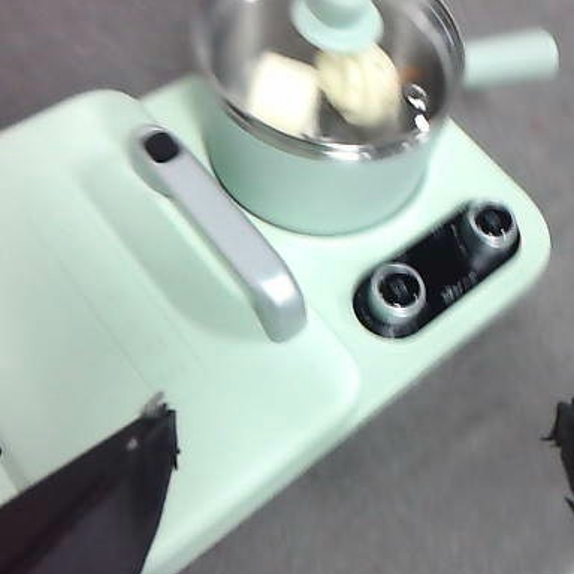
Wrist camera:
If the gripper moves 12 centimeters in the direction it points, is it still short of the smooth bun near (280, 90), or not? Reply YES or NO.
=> YES
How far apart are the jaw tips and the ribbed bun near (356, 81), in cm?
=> ~30.5 centimeters
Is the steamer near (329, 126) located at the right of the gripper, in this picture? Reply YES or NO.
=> NO
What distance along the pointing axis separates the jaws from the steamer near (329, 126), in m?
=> ~0.310 meters
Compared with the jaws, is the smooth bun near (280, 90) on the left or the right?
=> left
